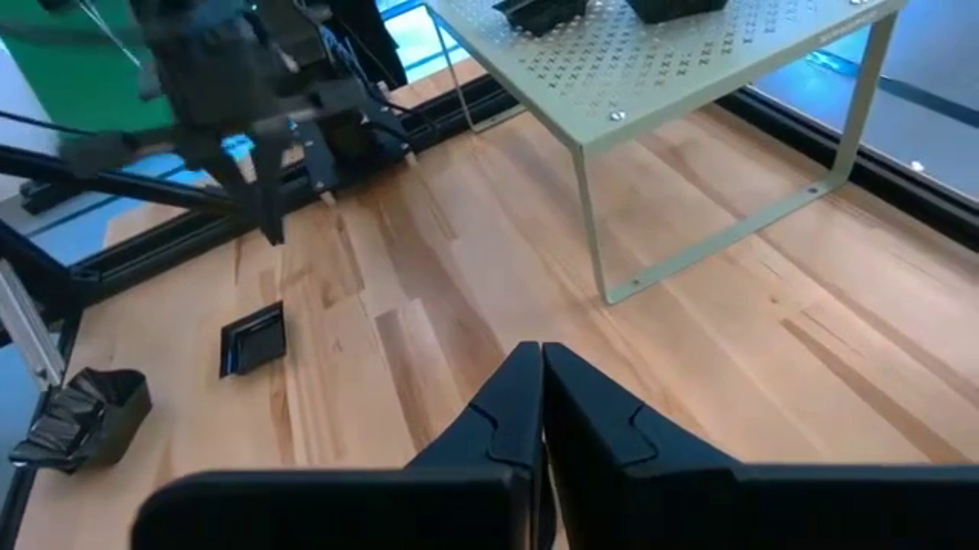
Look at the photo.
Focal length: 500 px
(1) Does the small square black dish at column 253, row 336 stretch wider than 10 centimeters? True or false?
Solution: False
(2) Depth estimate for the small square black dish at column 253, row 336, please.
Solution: 45.1 centimeters
